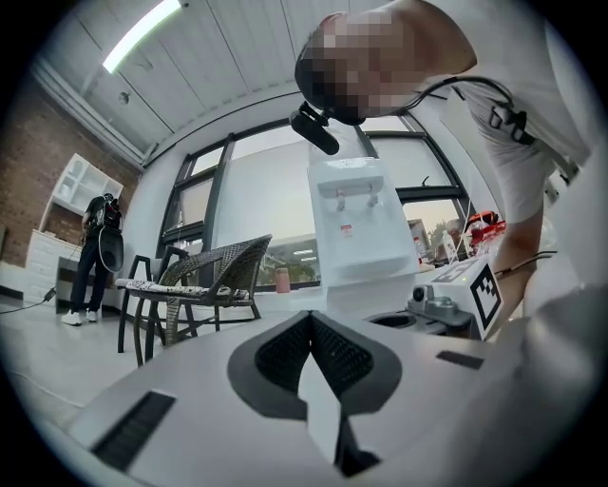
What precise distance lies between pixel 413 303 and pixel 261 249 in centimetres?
43.7

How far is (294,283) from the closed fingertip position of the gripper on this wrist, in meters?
0.980

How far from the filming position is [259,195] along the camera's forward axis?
53.24 inches

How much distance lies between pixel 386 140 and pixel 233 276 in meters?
1.888

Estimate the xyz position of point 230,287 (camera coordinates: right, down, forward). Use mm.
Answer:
(-204, 121, 346)

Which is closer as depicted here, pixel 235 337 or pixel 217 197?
pixel 235 337

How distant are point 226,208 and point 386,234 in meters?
1.498

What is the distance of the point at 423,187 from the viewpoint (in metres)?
1.043

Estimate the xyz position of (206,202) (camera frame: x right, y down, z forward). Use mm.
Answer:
(-1233, -499, 1521)

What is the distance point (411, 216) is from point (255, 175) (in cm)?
162.4

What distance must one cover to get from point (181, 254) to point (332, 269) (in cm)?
75.9

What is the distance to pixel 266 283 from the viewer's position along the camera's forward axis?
1.108 m

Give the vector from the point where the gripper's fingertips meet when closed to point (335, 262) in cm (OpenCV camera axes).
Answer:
(7.8, 0.4, 30.3)

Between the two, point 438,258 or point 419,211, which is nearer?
point 438,258

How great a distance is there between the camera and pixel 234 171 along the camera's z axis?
153.3 cm

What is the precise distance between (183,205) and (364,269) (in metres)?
2.304

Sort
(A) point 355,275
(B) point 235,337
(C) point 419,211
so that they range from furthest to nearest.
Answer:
(C) point 419,211, (A) point 355,275, (B) point 235,337

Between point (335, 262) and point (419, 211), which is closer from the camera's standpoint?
point (335, 262)

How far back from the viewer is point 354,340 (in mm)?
62

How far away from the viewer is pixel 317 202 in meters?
0.465

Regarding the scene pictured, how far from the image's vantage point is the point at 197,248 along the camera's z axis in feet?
3.093

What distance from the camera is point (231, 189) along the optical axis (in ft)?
4.759

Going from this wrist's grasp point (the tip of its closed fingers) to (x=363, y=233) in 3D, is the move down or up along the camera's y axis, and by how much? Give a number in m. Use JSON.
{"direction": "up", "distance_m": 0.082}

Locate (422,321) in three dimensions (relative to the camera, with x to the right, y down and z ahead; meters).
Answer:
(0.133, 0.092, 0.126)

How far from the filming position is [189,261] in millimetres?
625

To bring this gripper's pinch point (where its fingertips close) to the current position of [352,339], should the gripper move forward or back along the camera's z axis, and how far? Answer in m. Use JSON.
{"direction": "back", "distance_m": 0.047}

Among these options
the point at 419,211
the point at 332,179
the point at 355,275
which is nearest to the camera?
the point at 355,275
